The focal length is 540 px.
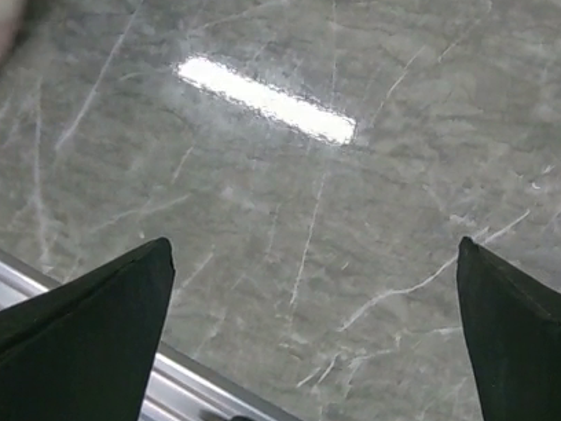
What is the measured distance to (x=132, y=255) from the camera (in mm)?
134

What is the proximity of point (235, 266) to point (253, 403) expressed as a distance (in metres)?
0.102

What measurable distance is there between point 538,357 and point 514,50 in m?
0.194

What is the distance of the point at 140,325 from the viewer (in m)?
0.129

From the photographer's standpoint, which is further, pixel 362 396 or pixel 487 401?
pixel 362 396

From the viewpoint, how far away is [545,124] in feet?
0.801

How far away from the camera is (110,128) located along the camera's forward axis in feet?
1.167

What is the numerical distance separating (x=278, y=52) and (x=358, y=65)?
4.5cm

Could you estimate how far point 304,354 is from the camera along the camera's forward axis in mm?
346

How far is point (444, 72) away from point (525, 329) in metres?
0.190

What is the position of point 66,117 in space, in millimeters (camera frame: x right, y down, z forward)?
(-141, -62, 369)

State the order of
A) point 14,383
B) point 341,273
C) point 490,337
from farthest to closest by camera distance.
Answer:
point 341,273 → point 490,337 → point 14,383

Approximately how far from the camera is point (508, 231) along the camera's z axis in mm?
268

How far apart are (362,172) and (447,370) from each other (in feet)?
0.409

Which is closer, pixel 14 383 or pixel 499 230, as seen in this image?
pixel 14 383

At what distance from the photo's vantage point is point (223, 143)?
0.323m

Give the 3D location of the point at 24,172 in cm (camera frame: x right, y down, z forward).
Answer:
(-18.2, -2.8, 40.2)

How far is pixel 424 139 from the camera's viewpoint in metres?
0.271

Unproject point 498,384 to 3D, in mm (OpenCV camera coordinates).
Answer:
(45, 36, 110)

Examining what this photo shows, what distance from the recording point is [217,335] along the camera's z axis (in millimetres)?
372

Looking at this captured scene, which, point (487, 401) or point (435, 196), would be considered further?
point (435, 196)

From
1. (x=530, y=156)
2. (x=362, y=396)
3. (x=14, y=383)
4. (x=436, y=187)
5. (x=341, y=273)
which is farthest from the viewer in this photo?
(x=362, y=396)

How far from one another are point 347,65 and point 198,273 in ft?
0.552
